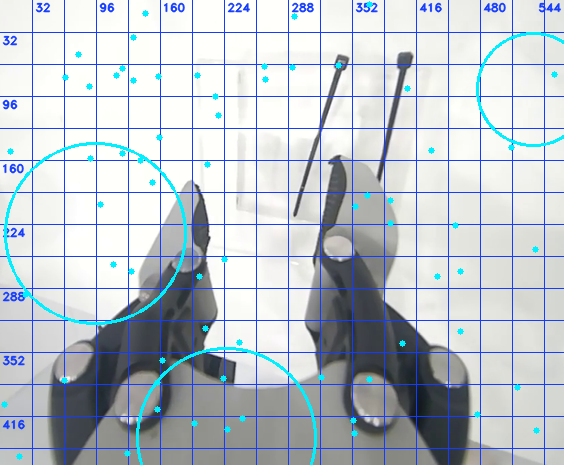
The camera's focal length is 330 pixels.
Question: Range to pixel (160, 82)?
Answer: 16.9 cm

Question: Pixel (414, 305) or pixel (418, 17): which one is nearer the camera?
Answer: pixel (418, 17)

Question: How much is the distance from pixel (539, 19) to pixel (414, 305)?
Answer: 15.1 cm

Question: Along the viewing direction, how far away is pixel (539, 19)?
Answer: 11.6 cm

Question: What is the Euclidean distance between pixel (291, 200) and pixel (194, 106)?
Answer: 8.1 cm

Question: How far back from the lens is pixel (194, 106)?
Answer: 17.0 cm

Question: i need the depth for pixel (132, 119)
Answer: 18.5 cm

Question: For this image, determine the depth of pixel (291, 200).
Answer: 18.2 cm

